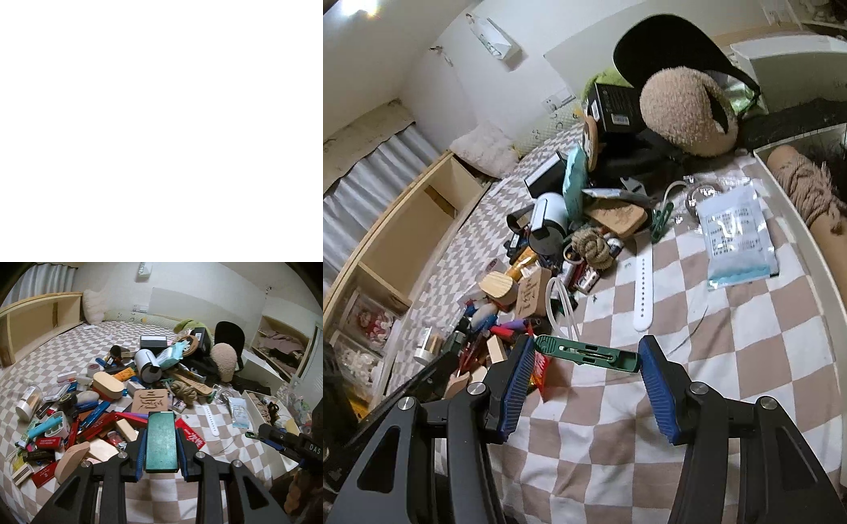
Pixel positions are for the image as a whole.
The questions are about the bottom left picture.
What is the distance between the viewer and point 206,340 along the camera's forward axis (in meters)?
0.40

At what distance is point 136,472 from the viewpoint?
0.221 feet

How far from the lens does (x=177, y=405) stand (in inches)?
11.79

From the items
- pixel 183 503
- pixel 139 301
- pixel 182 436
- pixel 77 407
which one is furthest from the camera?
pixel 139 301

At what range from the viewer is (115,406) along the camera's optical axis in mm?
276

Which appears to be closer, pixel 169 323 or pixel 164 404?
pixel 164 404

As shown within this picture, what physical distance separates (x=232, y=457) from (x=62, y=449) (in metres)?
0.32

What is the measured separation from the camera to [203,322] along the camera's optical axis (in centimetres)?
109.7

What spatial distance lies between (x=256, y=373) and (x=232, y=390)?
218mm

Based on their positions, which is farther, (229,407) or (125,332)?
(125,332)

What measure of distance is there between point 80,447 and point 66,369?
30.6 cm

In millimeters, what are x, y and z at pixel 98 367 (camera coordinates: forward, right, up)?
(340, -190, 102)

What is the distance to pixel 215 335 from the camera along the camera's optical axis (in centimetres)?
39.6

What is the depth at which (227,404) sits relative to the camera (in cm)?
33.7

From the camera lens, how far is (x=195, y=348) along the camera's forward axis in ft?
1.21

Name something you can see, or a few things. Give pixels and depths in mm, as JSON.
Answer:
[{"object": "dark green rectangular block", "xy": [160, 441], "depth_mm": 107}]

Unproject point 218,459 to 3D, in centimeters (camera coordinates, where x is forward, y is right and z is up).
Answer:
(20.7, 11.5, -11.8)

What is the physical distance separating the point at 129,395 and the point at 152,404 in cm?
9.0
